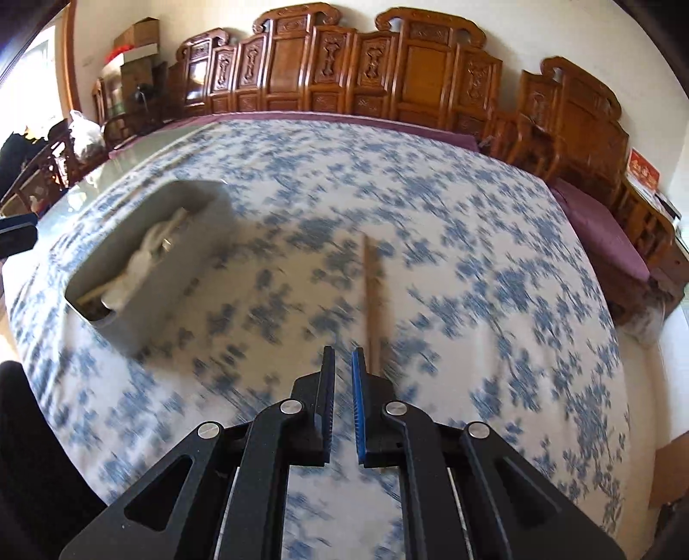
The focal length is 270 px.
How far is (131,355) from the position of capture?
17.5cm

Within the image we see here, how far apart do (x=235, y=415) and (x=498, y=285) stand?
10.78 inches

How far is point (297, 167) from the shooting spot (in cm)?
39.9

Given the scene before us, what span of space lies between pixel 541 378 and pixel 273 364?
233mm

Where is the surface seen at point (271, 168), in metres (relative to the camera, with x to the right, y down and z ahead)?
(-0.119, -0.204, 0.397)

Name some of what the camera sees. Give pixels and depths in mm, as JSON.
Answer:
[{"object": "chopsticks", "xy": [371, 297], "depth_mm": 233}]

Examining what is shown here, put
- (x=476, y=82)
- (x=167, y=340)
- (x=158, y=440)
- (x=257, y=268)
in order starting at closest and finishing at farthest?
(x=158, y=440) → (x=167, y=340) → (x=257, y=268) → (x=476, y=82)

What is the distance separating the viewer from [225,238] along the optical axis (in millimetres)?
270

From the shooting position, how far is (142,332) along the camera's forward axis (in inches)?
6.87

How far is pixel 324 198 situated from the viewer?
13.19 inches

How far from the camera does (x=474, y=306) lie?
23.1 cm

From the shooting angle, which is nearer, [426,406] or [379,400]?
[379,400]

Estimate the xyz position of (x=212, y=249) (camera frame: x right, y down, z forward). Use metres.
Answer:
(-0.137, -0.044, 0.253)

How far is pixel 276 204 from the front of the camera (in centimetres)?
32.4

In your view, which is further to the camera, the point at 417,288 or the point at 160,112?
the point at 160,112

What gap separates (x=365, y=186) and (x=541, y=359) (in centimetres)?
31.3

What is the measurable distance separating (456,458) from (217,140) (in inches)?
27.73

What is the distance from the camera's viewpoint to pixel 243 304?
222 millimetres
